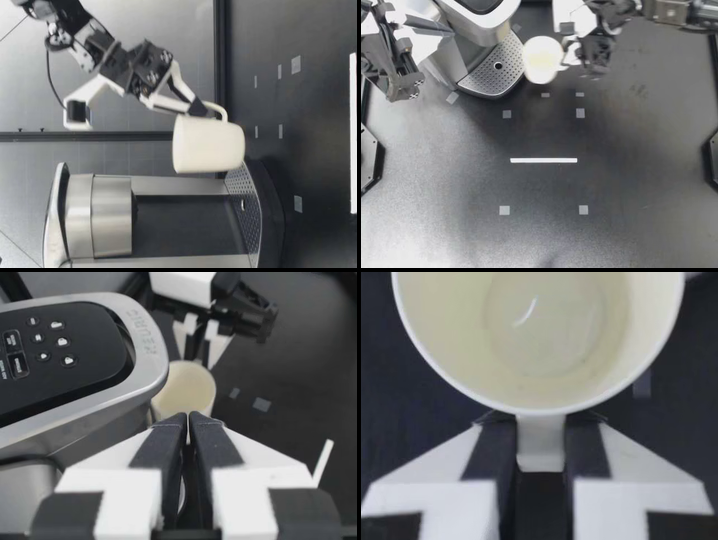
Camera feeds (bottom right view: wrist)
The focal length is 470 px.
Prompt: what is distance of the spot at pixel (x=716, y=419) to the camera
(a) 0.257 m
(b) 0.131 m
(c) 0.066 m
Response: a

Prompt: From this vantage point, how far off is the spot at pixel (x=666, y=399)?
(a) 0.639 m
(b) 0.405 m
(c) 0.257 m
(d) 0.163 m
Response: c

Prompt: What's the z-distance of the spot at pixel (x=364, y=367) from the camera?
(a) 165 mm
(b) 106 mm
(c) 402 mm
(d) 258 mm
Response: d

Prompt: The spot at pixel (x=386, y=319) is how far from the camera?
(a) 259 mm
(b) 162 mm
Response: a

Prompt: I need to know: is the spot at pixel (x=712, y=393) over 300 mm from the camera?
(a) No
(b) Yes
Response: a

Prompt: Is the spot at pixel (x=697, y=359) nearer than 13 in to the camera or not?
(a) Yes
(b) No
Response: a

